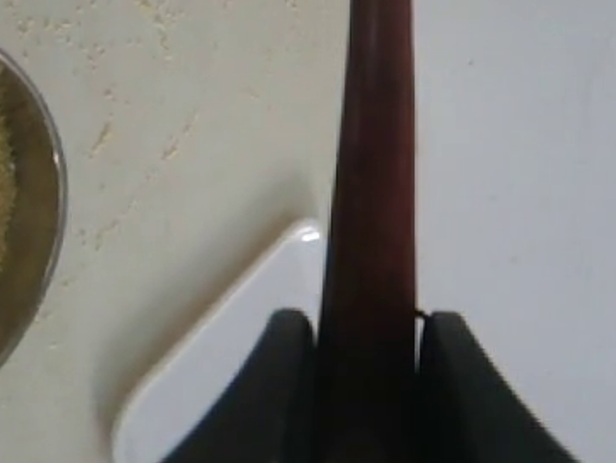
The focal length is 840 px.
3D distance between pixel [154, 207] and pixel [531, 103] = 26.0cm
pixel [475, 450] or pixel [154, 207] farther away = Pixel [154, 207]
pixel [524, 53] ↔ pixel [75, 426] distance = 34.2cm
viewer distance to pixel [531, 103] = 54.3cm
